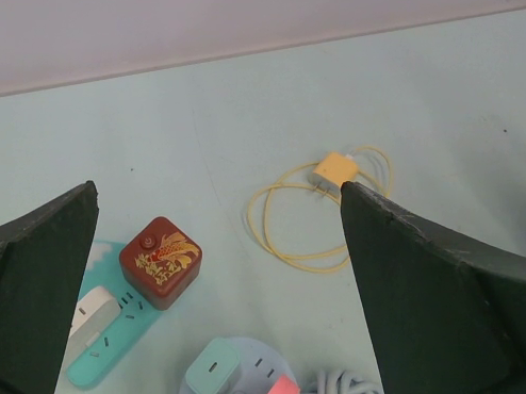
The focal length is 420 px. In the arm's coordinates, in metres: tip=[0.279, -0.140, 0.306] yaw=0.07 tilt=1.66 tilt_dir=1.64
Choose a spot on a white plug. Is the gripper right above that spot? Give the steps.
White plug: pixel (97, 309)
Going straight down, the gripper lands at: (232, 375)
Gap right in the picture ≈ -0.107 m
Gap up in the picture ≈ 0.045 m
Picture right, in the arm's axes = (cos(yaw), sin(yaw)) = (cos(0.07), sin(0.07)) = (0.998, 0.070)
Picture up, in the arm's axes = (-sin(yaw), cos(yaw)) = (-0.070, 0.998)
Move = gap right * picture right + gap up * picture up = -0.107 * (0.998, 0.070) + 0.045 * (-0.070, 0.998) = (-0.110, 0.037) m
New position = tip + move = (0.279, -0.140) + (-0.110, 0.037) = (0.169, -0.103) m
Length of the move = sqrt((-0.110)^2 + 0.037^2) = 0.116 m
Lined up (within 0.02 m)? 0.116 >= 0.02, so no
